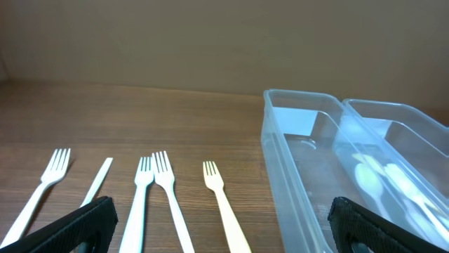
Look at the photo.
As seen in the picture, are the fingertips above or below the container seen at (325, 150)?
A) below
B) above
A

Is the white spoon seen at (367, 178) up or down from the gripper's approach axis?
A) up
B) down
B

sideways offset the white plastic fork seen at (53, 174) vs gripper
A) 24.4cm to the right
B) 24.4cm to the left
B

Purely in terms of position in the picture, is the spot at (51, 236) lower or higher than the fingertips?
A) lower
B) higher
A

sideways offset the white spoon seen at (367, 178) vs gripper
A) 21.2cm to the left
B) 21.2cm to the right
B

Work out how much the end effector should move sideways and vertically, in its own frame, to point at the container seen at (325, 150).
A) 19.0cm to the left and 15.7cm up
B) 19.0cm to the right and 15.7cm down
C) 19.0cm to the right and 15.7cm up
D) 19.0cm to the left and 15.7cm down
B

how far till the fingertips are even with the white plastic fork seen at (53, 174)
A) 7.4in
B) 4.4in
A

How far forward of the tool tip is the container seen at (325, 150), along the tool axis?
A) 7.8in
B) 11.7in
B

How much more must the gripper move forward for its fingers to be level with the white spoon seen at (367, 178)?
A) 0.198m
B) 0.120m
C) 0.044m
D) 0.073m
A

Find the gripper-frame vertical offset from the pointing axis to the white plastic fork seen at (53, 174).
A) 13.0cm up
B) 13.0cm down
B

